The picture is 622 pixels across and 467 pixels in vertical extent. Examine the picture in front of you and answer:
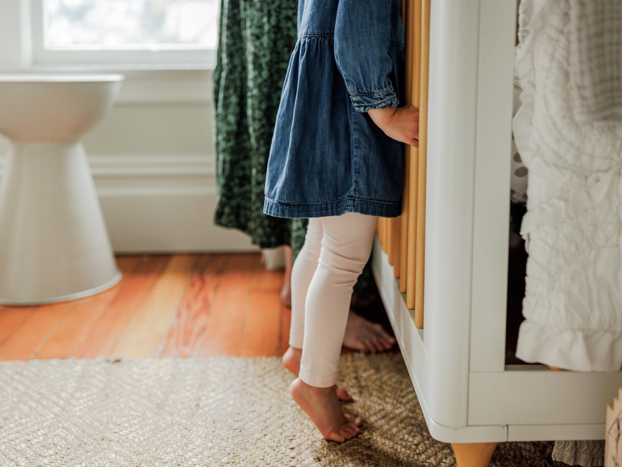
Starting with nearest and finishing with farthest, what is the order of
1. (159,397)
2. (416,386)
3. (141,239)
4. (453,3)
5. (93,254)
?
1. (453,3)
2. (416,386)
3. (159,397)
4. (93,254)
5. (141,239)

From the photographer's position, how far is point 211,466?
0.90m

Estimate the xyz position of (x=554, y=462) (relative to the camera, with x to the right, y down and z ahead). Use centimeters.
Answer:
(34, 32, 89)

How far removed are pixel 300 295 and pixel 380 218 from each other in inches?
9.1

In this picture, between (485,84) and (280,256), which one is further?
(280,256)

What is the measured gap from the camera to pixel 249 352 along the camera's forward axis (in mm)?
1305

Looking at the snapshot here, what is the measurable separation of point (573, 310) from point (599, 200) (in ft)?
0.39

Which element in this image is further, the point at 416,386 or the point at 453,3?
the point at 416,386

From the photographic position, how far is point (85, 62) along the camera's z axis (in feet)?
6.54

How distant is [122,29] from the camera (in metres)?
2.05

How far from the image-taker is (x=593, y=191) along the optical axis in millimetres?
672

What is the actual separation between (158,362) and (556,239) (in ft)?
2.74

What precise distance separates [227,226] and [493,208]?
1009 mm

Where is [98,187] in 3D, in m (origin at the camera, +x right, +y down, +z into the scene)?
(-0.64, -0.14, 1.95)

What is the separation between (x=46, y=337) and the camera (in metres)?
1.38

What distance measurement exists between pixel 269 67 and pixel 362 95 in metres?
0.61

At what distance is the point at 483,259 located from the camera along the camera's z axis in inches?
27.8

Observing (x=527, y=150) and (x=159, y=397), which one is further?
(x=159, y=397)

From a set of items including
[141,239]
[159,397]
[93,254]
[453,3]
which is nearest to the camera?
[453,3]

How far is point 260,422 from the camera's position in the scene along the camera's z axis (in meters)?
1.03

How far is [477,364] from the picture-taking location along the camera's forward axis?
73 centimetres

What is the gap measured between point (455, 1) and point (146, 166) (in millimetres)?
1438

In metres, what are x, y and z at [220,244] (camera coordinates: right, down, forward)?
(-0.28, 0.04, 1.99)
